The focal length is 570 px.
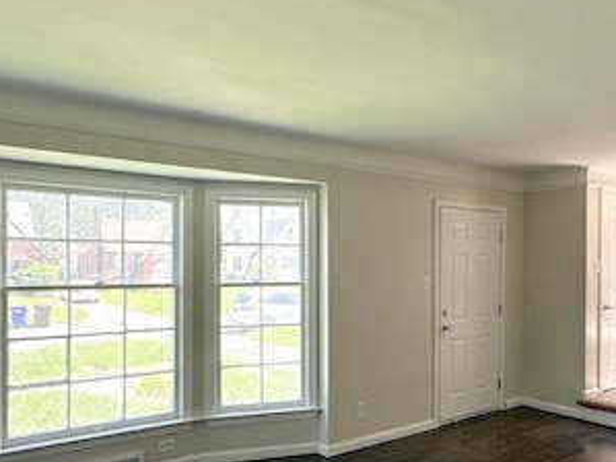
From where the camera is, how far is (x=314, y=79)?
290 centimetres

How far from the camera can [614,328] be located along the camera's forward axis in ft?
17.9

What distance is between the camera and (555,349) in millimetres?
5327

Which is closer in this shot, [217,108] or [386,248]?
[217,108]

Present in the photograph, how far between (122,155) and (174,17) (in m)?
1.51

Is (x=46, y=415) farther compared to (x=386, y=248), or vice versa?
(x=386, y=248)

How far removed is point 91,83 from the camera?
3.07 metres

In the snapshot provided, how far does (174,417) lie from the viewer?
4.12 m

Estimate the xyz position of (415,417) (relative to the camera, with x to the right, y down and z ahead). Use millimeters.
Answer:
(966, 1663, 4792)

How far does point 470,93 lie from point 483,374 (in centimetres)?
327

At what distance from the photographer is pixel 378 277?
4654 mm

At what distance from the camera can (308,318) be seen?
4.47m

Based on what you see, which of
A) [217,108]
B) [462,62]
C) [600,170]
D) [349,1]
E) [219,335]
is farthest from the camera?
[600,170]

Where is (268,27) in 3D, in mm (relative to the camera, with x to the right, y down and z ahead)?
(-133, -767, 2307)

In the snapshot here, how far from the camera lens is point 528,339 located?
5.59m

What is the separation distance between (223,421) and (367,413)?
117 centimetres

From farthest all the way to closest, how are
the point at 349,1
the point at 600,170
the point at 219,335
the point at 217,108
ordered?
the point at 600,170 > the point at 219,335 > the point at 217,108 > the point at 349,1

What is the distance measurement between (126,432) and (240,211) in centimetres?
177

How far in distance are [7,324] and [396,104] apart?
2.70m

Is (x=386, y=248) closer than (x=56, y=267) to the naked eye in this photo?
No

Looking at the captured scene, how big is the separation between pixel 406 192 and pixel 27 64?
2992 mm

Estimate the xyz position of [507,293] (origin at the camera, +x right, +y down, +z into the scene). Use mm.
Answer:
(2057, 657, 5558)

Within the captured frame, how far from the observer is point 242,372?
14.2ft
